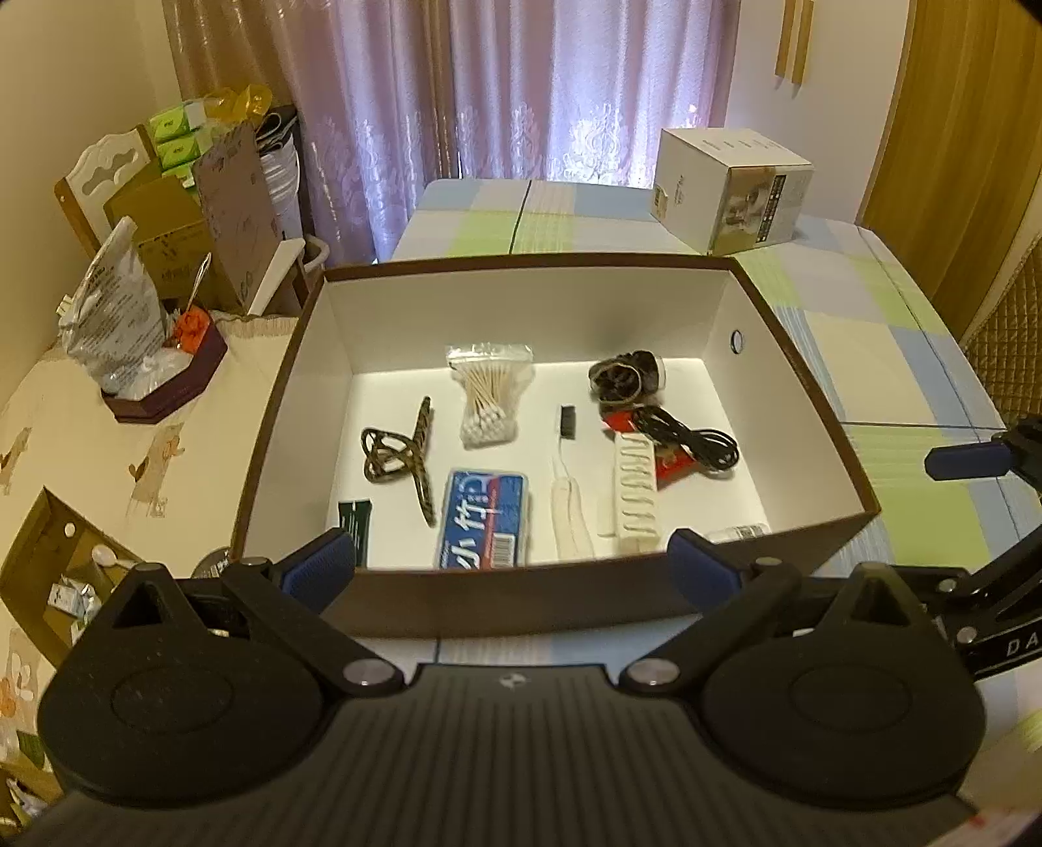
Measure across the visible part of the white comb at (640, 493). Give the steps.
True size ≈ 3.0 cm
Edges: (613, 495), (657, 492)
Size in the image = √((657 - 613)² + (495 - 492)²) = 44 px
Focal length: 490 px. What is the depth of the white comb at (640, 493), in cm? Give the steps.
Distance = focal length · true size / size in the image = 490 · 3.0 / 44 = 33.4 cm
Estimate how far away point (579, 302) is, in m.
0.40
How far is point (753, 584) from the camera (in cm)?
8.3
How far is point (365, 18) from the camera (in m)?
1.04
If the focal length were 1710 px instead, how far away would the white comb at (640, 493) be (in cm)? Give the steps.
Distance = focal length · true size / size in the image = 1710 · 3.0 / 44 = 116.6 cm
